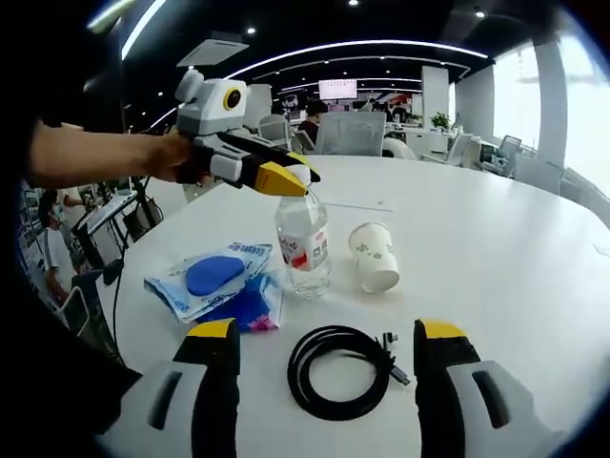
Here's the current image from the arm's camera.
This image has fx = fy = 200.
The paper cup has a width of 53mm.
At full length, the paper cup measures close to 102mm.
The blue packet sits 264mm from the camera.
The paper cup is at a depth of 257mm.
